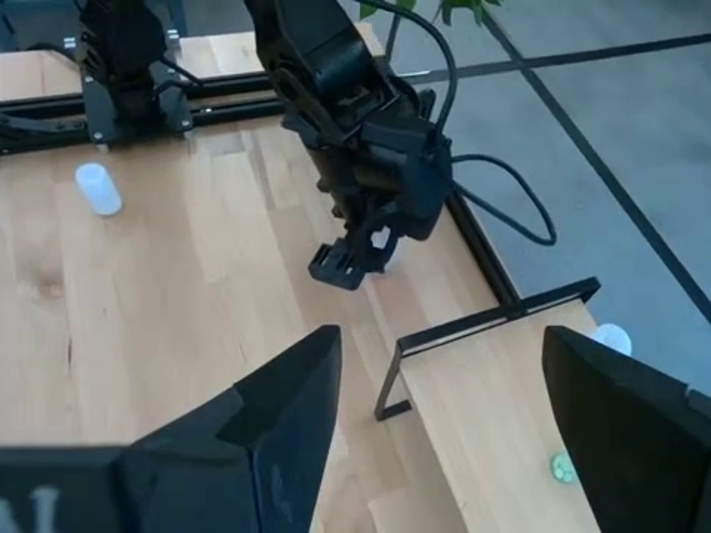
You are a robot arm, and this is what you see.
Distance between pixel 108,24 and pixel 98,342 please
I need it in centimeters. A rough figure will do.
about 34 cm
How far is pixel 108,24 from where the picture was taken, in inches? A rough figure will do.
about 21 in
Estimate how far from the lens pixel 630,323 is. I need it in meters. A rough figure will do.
about 1.59 m
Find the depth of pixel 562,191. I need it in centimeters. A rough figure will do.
about 186 cm
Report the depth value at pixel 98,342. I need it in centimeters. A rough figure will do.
about 53 cm
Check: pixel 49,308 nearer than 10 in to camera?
nope
